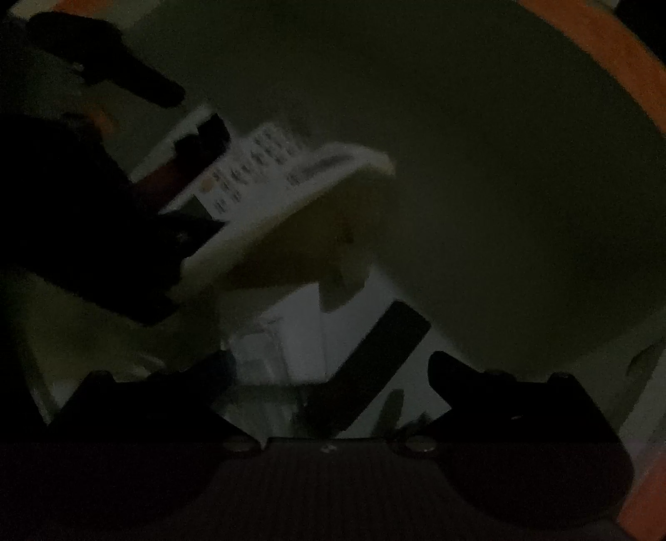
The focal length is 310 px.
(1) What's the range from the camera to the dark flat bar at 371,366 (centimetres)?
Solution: 14.9 cm
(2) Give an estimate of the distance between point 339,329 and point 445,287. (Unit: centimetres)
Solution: 5.8 cm
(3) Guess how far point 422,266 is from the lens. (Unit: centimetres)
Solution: 15.6 cm
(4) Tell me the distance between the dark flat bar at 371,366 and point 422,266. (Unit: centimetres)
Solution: 5.7 cm
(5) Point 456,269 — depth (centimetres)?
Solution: 15.4 cm
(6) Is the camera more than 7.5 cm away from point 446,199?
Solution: yep
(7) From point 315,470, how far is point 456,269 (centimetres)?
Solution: 13.0 cm
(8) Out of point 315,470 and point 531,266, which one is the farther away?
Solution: point 531,266
